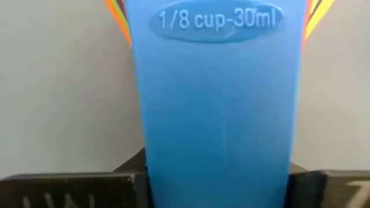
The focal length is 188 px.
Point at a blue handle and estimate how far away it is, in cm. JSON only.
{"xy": [216, 104], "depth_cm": 5.3}
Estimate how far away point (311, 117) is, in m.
0.131
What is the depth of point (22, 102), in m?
0.118
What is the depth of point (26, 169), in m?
0.120
